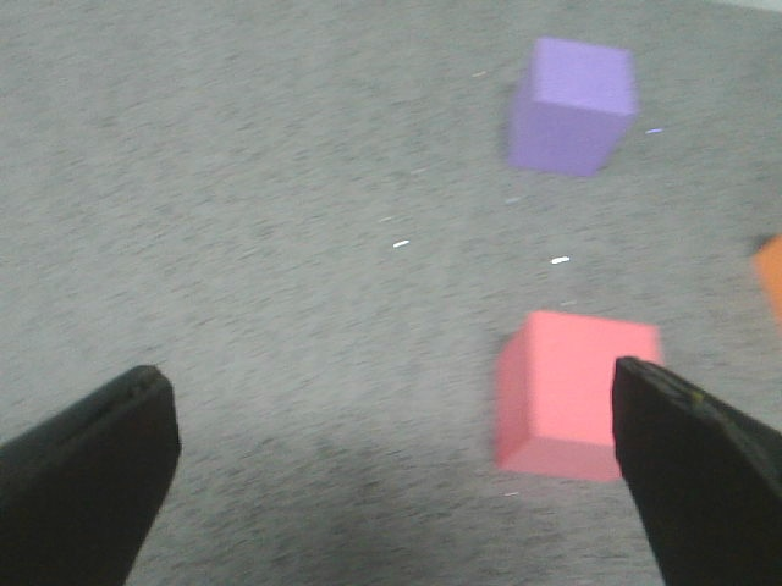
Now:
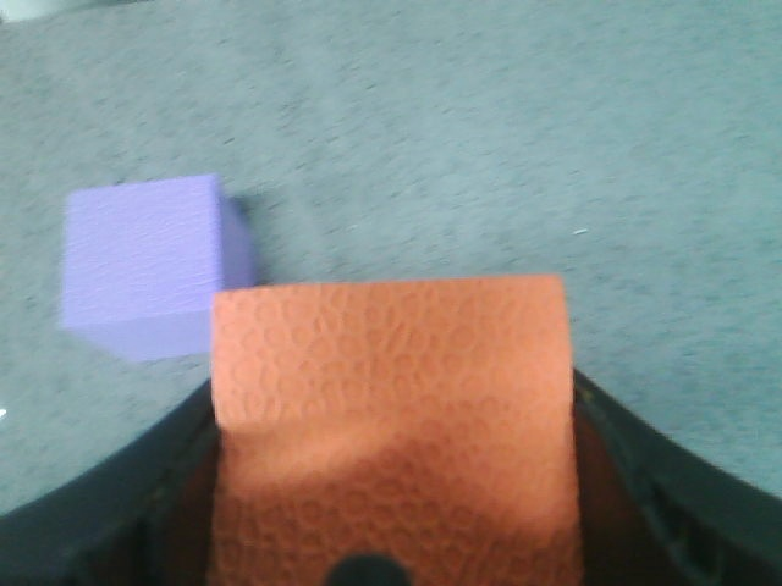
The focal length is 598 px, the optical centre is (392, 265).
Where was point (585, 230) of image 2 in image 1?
out of view
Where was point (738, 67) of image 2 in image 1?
out of view
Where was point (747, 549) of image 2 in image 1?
on the gripper
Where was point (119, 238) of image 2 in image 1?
[556, 64]
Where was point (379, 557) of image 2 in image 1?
out of view
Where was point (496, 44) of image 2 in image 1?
[732, 54]
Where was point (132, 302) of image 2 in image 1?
[569, 95]
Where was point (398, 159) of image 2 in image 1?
[671, 97]
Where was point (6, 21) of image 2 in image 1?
out of view
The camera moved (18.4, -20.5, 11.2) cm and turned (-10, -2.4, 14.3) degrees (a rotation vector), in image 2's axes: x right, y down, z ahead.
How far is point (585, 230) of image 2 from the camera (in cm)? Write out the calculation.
In image 1: out of view, so can't triangulate
Depth ≈ 29.7 cm
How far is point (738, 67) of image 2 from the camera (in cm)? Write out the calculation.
In image 1: out of view, so can't triangulate
Depth ≈ 33.1 cm
